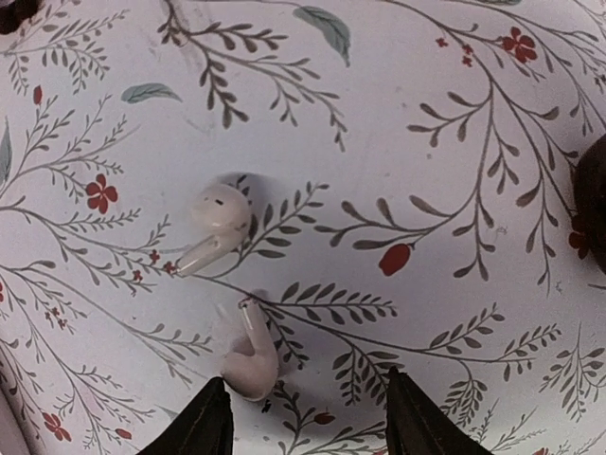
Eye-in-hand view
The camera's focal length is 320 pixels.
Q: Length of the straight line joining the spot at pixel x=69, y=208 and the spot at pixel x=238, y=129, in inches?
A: I get 2.8 in.
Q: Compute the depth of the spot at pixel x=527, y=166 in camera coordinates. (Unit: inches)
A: 3.6 in.
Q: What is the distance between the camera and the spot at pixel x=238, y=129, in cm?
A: It's roughly 9.5 cm from the lens.
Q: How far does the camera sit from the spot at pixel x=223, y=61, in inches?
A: About 3.7 in from the camera.
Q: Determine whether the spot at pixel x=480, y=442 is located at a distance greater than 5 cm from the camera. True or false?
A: True.
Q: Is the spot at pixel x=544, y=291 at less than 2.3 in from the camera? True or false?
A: False.
